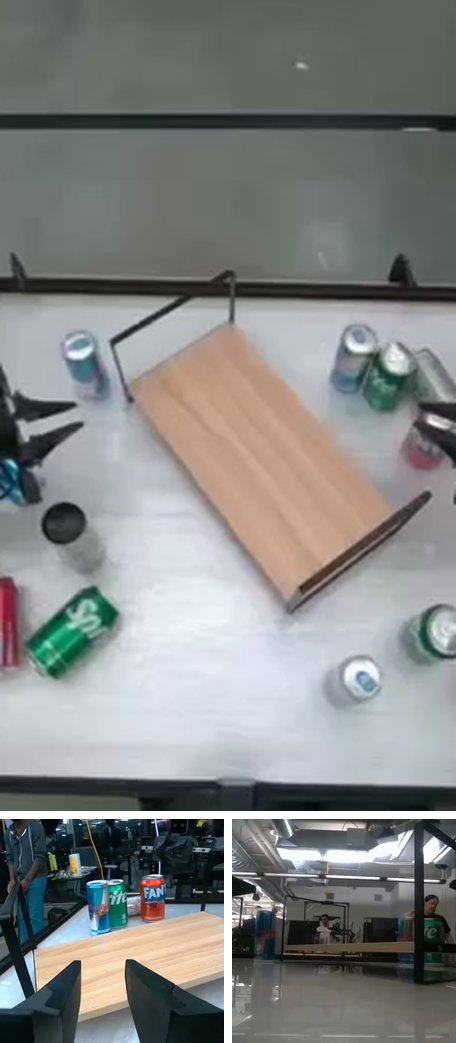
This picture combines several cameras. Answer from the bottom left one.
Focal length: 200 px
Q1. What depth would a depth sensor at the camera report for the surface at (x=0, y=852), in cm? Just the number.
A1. 214.5

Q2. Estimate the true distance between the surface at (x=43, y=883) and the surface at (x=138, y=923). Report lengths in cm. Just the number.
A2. 156.7

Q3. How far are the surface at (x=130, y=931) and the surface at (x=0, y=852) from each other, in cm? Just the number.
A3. 233.6

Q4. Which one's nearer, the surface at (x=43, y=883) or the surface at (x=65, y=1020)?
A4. surface at (x=65, y=1020)

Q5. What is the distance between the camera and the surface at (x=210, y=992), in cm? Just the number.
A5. 32.6

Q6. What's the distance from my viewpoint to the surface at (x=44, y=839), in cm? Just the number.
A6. 175.9

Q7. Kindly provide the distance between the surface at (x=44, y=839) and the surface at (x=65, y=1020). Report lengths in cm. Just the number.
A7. 199.5

